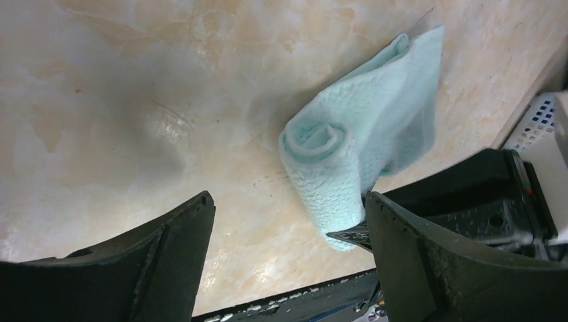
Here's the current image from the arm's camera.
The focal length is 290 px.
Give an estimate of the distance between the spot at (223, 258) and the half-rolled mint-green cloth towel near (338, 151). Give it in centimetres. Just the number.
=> 12.2
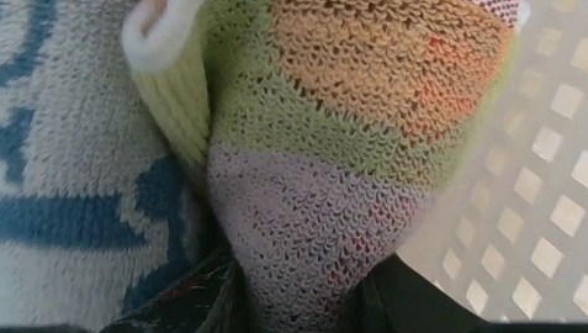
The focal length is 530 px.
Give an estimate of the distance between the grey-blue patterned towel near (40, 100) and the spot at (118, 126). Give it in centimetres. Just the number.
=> 1.6
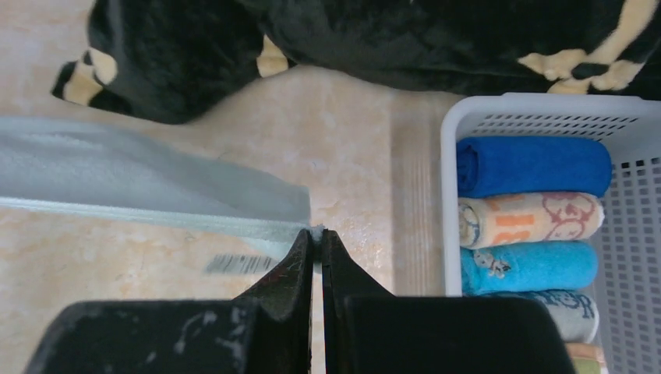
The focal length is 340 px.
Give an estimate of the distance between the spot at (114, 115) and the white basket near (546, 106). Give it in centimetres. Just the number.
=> 46.0
